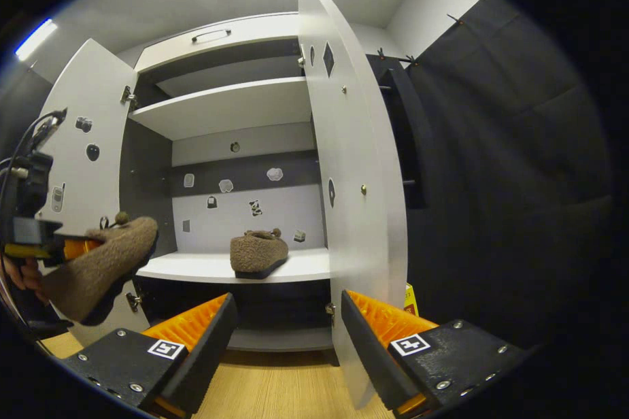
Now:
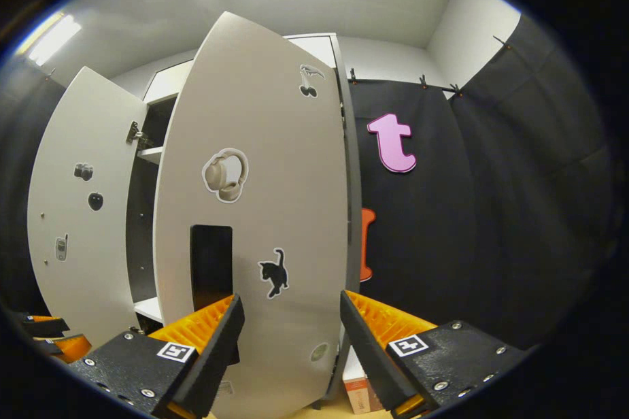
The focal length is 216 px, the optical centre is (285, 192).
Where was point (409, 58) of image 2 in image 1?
[370, 36]
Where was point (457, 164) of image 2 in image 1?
[416, 120]
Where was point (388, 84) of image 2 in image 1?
hidden
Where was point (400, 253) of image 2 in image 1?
hidden
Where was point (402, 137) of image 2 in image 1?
hidden
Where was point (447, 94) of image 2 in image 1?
[404, 64]
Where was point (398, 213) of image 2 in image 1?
hidden
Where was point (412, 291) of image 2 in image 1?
hidden
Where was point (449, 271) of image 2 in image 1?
[423, 214]
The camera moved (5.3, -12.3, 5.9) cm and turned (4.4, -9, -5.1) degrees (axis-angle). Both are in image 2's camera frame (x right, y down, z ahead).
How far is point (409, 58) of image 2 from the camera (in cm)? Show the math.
Match in image 1: (370, 36)
Lens distortion: too large to triangulate
Estimated depth ≈ 130.4 cm
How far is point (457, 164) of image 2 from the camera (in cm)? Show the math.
Match in image 1: (416, 120)
Lens distortion: too large to triangulate
Estimated depth ≈ 67.6 cm
